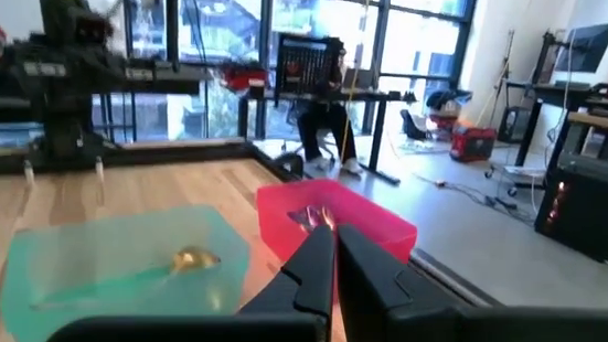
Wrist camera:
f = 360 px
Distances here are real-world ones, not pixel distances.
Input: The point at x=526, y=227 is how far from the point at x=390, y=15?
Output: My estimate is 3.160m.
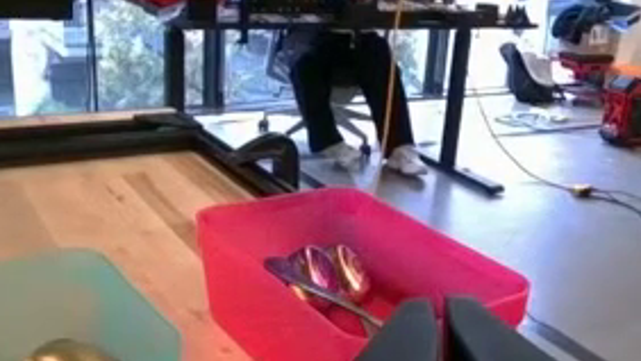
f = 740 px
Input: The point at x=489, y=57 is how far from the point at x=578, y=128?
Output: My estimate is 0.896m.
